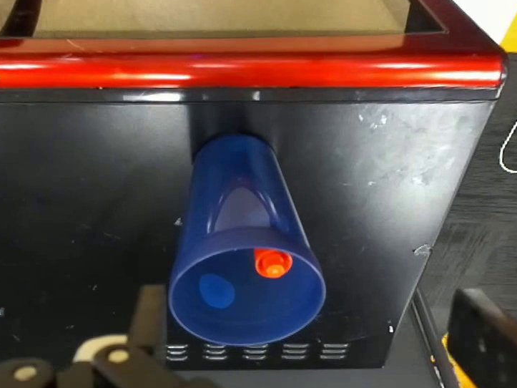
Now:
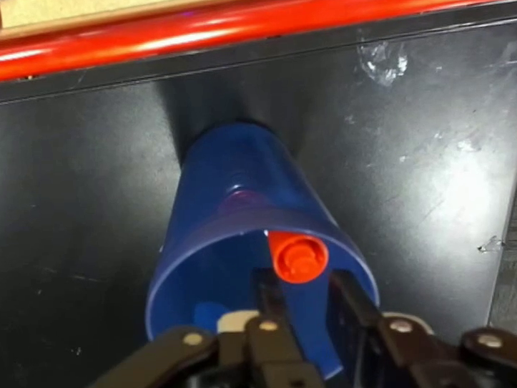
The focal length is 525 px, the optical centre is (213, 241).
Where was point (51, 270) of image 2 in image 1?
[86, 226]
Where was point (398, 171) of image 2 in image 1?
[365, 191]
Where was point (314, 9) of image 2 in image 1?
[326, 72]
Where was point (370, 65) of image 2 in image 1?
[360, 117]
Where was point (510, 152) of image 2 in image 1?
[449, 188]
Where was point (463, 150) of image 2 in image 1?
[415, 183]
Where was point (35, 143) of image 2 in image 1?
[94, 135]
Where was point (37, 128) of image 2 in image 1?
[98, 125]
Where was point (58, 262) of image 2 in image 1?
[93, 221]
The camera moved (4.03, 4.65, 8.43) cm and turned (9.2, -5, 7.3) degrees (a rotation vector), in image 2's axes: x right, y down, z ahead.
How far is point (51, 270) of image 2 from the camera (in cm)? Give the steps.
In image 1: (86, 226)
Lens distortion: small
Corrected for the turn = (86, 226) rotated by (-9.2, 5, -7.3) degrees = (137, 323)
Disparity in x = 137 − 51 = 86 px
Pixels from centre = 137 − 213 = -76 px
Depth = (focal length × move right − pixels from centre × move ahead) / disparity = (525 × 4.03 − (-76) × 8.43) / 86 = (2115.75 − (-640.68)) / 86 = 2756.43 / 86 = 32.1 cm
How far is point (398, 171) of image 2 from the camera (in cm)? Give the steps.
In image 1: (365, 191)
Lens distortion: small
Corrected for the turn = (365, 191) rotated by (-9.2, 5, -7.3) degrees = (413, 253)
Disparity in y = 253 − 171 = 82 px
Pixels from centre = 253 − 241 = 12 px
Depth = (focal length × move down − pixels from centre × move ahead) / disparity = (525 × 4.65 − 12 × 8.43) / 82 = (2441.25 − 101.16) / 82 = 2340.09 / 82 = 28.5 cm
